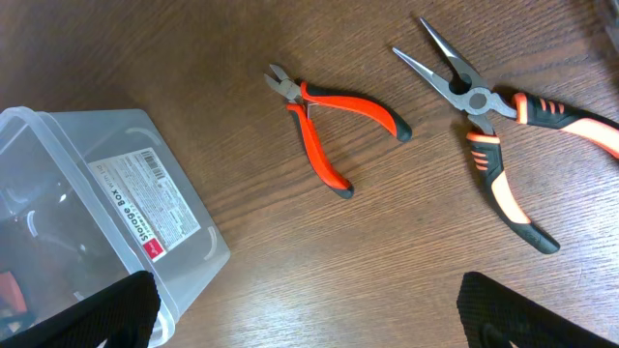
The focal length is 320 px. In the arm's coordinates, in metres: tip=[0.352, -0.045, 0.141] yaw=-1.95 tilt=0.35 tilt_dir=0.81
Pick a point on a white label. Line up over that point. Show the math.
White label: at (132, 175)
Going straight down, the gripper lands at: (375, 162)
Offset right in the image ≈ -0.176 m
Offset up in the image ≈ -0.013 m
Image right, in the arm's axes = (cos(yaw), sin(yaw)) = (cos(-1.95), sin(-1.95)) = (-0.370, -0.929)
Image up, in the arm's axes = (-sin(yaw), cos(yaw)) = (0.929, -0.370)
Move = offset right * image right + offset up * image up = -0.176 * (-0.370, -0.929) + (-0.013) * (0.929, -0.370) = (0.053, 0.168) m
Target = tip + move = (0.352, -0.045) + (0.053, 0.168) = (0.405, 0.123) m
Length of the move = sqrt(0.053^2 + 0.168^2) = 0.176 m
Already lined up (within 0.02 m)? 0.176 >= 0.02, so no
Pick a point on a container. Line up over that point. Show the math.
Container: at (106, 218)
Going straight down, the gripper lands at: (375, 162)
Offset right in the image ≈ -0.161 m
Offset up in the image ≈ -0.031 m
Image right, in the arm's axes = (cos(yaw), sin(yaw)) = (cos(-1.95), sin(-1.95)) = (-0.370, -0.929)
Image up, in the arm's axes = (-sin(yaw), cos(yaw)) = (0.929, -0.370)
Move = offset right * image right + offset up * image up = -0.161 * (-0.370, -0.929) + (-0.031) * (0.929, -0.370) = (0.031, 0.161) m
Target = tip + move = (0.352, -0.045) + (0.031, 0.161) = (0.383, 0.116) m
Length of the move = sqrt(0.031^2 + 0.161^2) = 0.164 m
Already lined up (within 0.02 m)? 0.164 >= 0.02, so no
